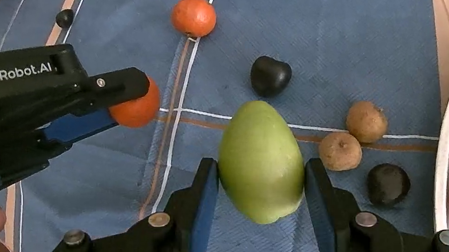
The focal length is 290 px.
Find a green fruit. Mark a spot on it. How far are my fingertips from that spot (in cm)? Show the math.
Where the fingertips would meet: pixel (260, 171), depth: about 12.9 cm
Green fruit: pixel (260, 162), depth: about 10.9 cm
Ahead = object depth - fingertip depth = 10.9 - 12.9 = -2.0 cm
Right of the fingertips: about 0.0 cm
Down from the fingertips: about -0.9 cm
Distance = sqrt(ahead^2 + right^2 + down^2) = sqrt((-2.0)^2 + 0.0^2 + (-0.9)^2) = 2.2 cm
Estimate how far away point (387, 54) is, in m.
0.192
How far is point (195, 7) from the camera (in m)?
0.215
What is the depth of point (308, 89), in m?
0.199
